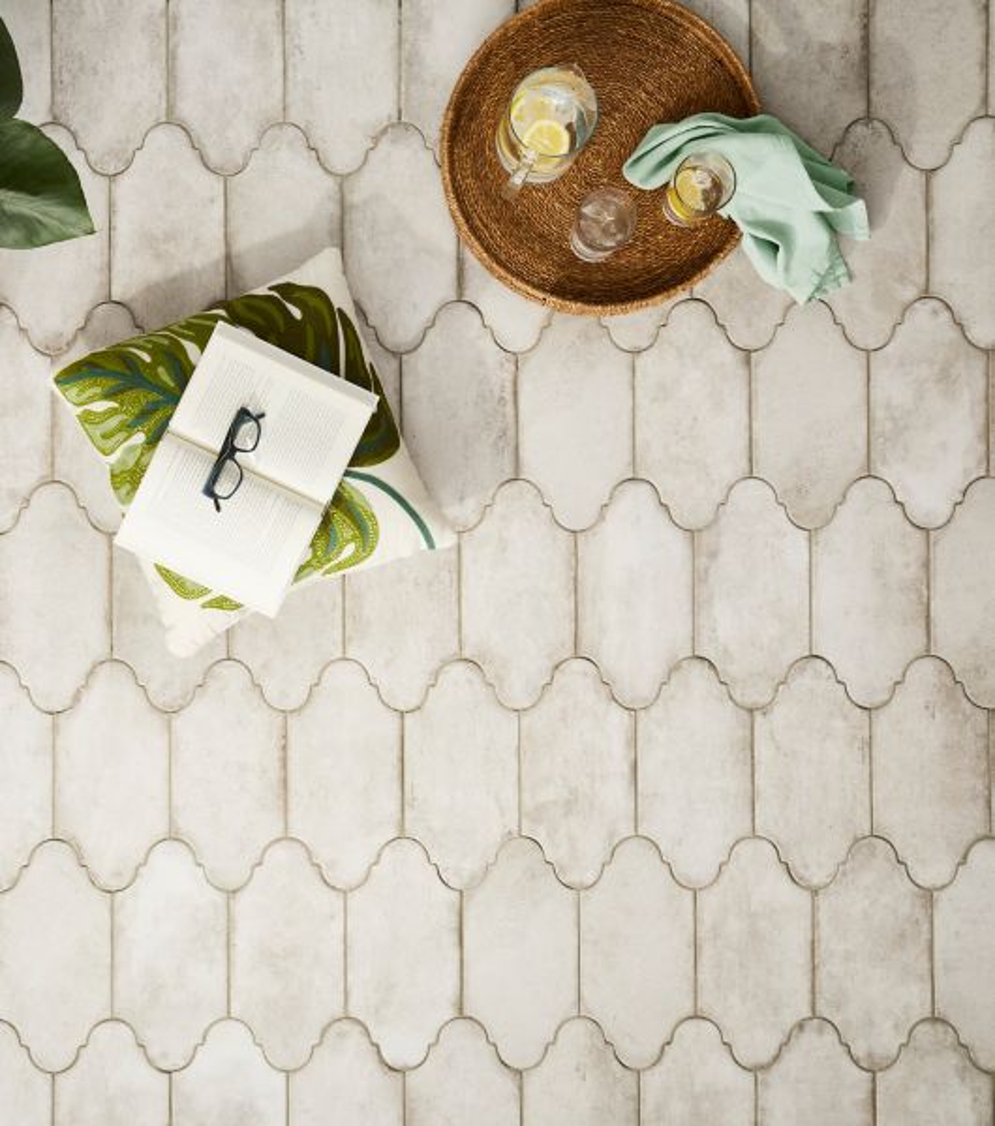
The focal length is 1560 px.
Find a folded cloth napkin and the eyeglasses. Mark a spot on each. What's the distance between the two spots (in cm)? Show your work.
Folded cloth napkin: at (766, 196), depth: about 214.2 cm
Eyeglasses: at (229, 456), depth: about 207.4 cm
Gap across the image: about 81.0 cm
Depth gap = 214.2 - 207.4 = 6.8 cm
Total distance = sqrt(gap across the image^2 + depth gap^2) = sqrt(81.0^2 + 6.8^2) = 81.3 cm
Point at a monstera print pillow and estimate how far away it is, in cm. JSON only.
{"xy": [153, 396], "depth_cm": 208.7}
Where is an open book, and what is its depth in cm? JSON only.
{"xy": [269, 473], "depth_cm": 208.5}
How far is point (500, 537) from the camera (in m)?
2.27
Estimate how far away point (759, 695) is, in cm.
227.6
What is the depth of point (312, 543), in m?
2.11
